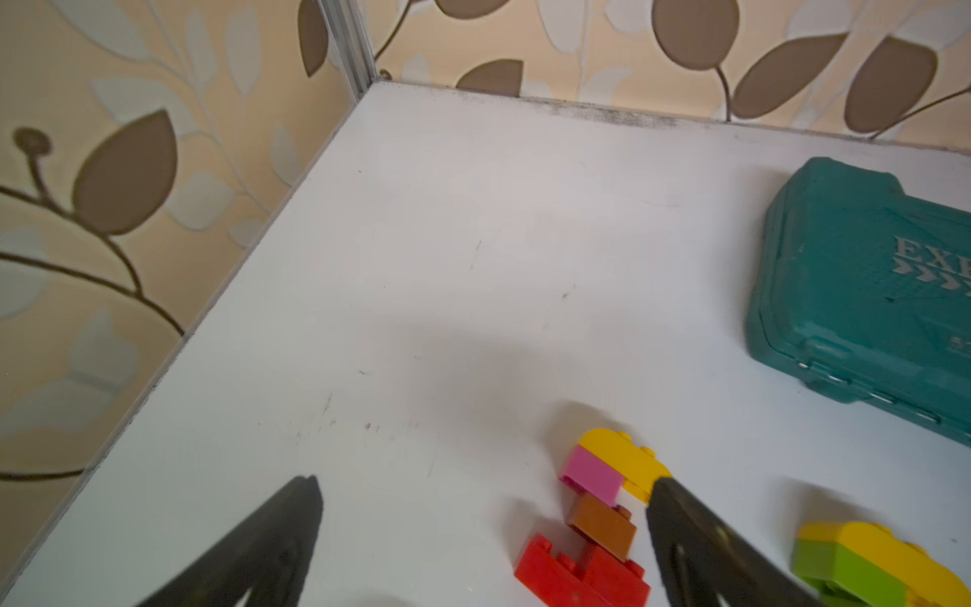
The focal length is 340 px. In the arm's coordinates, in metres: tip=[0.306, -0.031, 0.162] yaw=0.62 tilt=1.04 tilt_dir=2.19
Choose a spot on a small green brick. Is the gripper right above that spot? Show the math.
Small green brick: at (834, 570)
Going straight down, the gripper lands at: (483, 517)
Gap right in the picture: about 0.191 m
Gap up in the picture: about -0.026 m
Picture right, in the arm's axes = (cos(yaw), sin(yaw)) = (cos(0.62), sin(0.62)) = (0.814, 0.581)
Picture up, in the arm's axes = (-sin(yaw), cos(yaw)) = (-0.581, 0.814)
Move = gap right * picture right + gap up * picture up = 0.191 * (0.814, 0.581) + (-0.026) * (-0.581, 0.814) = (0.171, 0.090) m
Target = tip + move = (0.306, -0.031) + (0.171, 0.090) = (0.477, 0.059) m
Length of the move = sqrt(0.171^2 + 0.090^2) = 0.193 m
Lined up (within 0.02 m)? 0.193 >= 0.02, so no
